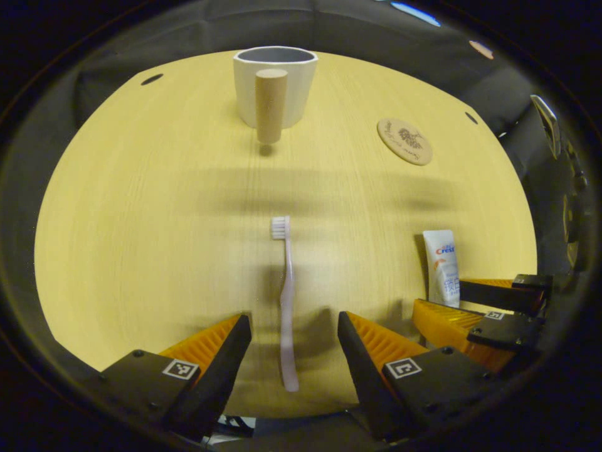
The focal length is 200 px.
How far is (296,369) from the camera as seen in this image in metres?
0.136

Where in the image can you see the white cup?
[276, 85]

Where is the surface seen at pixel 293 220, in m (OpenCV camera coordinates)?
(-0.007, -0.005, 0.174)

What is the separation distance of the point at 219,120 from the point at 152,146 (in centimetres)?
9.2

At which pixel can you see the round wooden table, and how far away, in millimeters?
(151,207), 158 millimeters

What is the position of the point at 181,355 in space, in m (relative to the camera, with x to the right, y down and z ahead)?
(-0.062, 0.078, 0.071)

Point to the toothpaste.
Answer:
(442,267)

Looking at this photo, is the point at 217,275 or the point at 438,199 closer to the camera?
the point at 217,275

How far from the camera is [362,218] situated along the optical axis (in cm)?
18.5

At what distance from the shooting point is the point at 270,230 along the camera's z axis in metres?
0.166

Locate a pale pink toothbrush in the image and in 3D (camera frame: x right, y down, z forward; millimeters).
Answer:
(286, 301), at (-10, 67, 146)

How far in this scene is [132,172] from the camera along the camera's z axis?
0.547 ft

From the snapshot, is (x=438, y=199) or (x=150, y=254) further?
(x=438, y=199)

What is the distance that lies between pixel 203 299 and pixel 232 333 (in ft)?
0.170

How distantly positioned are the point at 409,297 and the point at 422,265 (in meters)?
0.041

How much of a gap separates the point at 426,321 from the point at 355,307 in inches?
2.57

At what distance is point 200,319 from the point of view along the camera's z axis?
0.444ft

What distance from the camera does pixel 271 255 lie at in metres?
0.161

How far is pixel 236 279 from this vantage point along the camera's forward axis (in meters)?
0.151

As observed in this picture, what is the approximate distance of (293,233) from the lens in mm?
171
